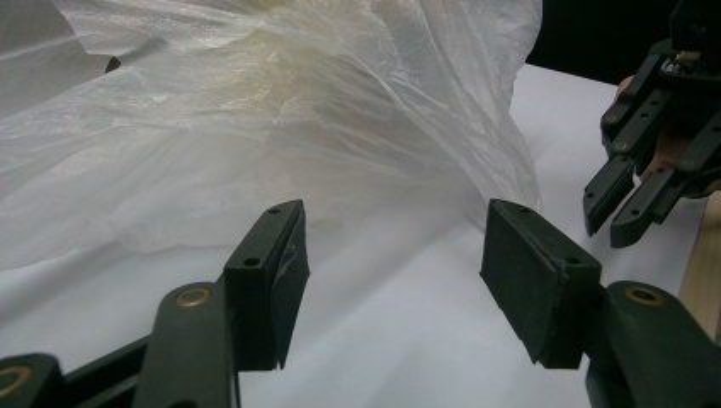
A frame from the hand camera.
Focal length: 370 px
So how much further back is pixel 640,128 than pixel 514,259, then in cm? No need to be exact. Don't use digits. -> Twelve centimetres.
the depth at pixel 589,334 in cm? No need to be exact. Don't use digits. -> Seven centimetres.
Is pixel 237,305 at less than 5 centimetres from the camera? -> No.
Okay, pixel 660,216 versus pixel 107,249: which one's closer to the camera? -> Pixel 660,216.
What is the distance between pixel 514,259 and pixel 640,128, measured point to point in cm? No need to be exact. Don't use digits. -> Eighteen centimetres.
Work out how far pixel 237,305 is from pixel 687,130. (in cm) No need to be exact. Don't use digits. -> Twenty-seven centimetres.
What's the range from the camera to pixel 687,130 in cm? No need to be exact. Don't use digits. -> Twenty-two centimetres.
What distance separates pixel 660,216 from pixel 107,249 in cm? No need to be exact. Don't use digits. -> Thirty centimetres.
